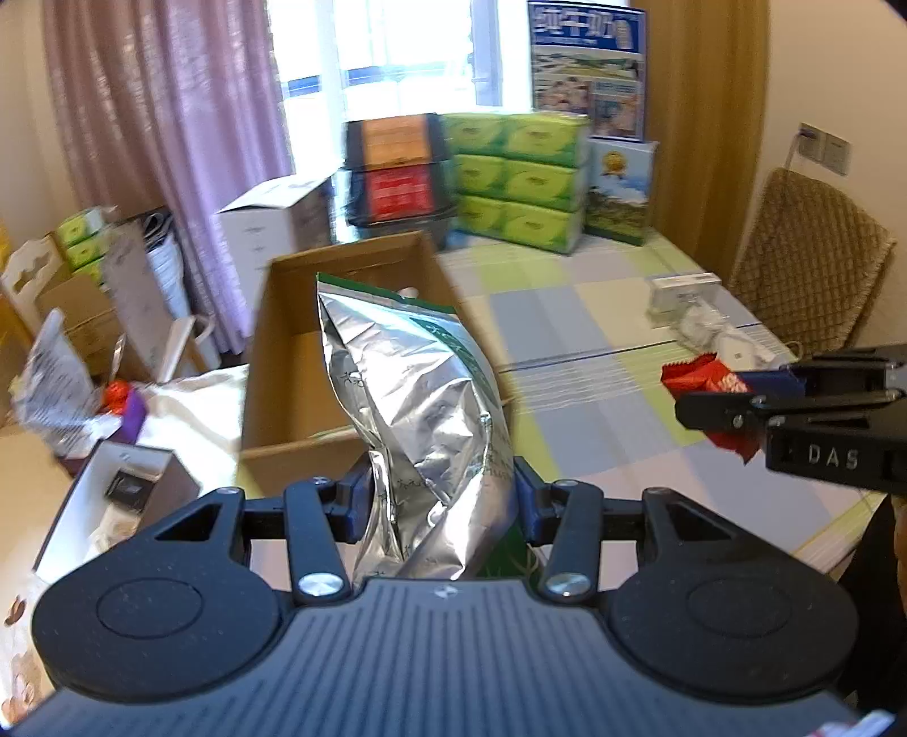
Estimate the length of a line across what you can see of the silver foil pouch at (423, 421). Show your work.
Actual size ≈ 5.0 cm
Endpoints: (357, 430), (502, 411)
Size in the image = √((502 - 357)² + (430 - 411)²) = 146 px
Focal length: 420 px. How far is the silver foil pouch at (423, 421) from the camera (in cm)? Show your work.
Distance from the camera = focal length · actual size / size in the image = 420 · 5.0 / 146 = 14.4 cm
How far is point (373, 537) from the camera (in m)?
0.120
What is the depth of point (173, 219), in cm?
133.1
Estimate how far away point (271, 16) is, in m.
1.001
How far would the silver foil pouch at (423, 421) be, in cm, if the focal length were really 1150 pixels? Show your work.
Distance from the camera = focal length · actual size / size in the image = 1150 · 5.0 / 146 = 39.4 cm
